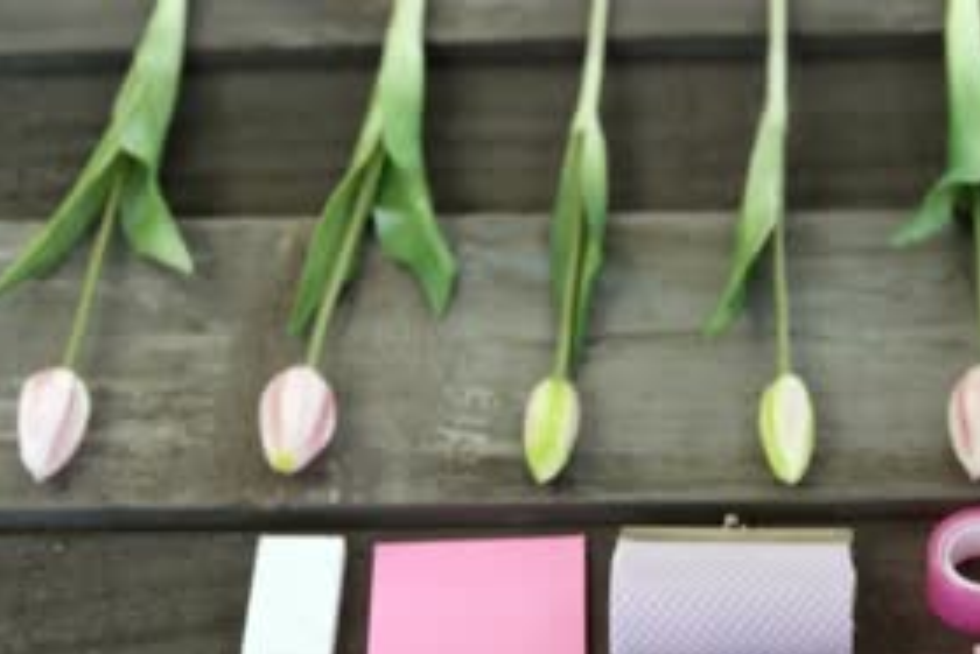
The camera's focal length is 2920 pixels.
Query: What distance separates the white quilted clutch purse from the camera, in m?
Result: 1.006
